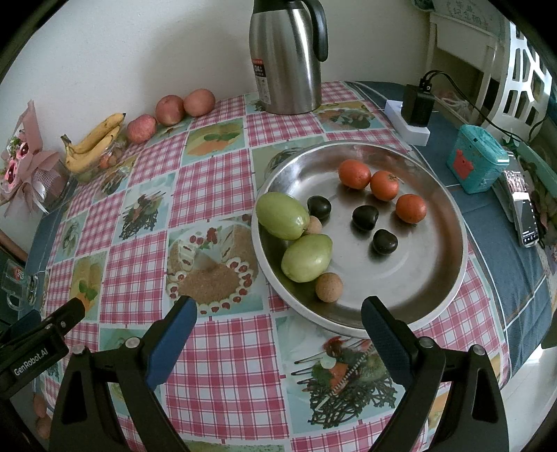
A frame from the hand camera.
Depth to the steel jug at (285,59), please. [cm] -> ~26.1 cm
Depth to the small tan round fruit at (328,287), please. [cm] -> ~17.8 cm
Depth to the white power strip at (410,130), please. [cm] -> ~26.4 cm
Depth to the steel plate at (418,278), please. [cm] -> ~18.4 cm
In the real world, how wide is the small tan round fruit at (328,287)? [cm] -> ~2.5 cm
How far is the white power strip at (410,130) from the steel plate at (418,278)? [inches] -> ~9.5 in
